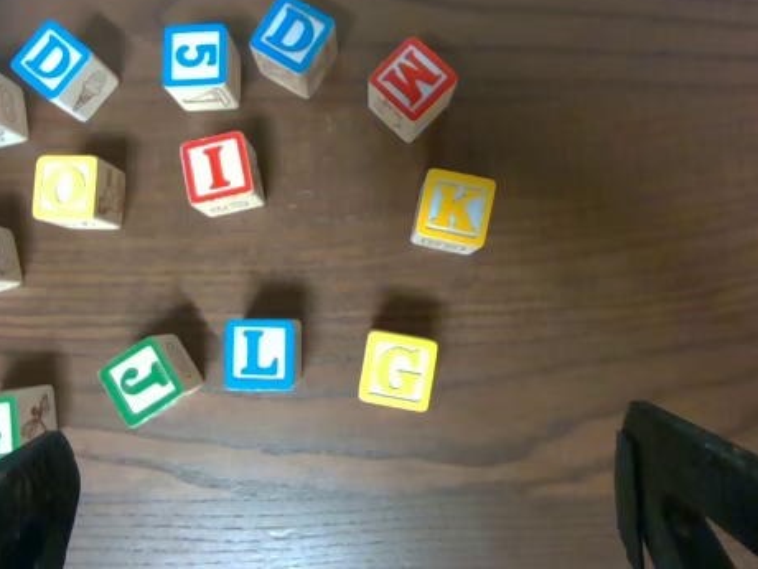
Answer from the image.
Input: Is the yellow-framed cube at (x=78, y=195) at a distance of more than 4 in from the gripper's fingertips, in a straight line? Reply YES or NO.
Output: YES
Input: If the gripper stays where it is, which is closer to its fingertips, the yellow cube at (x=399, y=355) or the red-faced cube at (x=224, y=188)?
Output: yellow cube
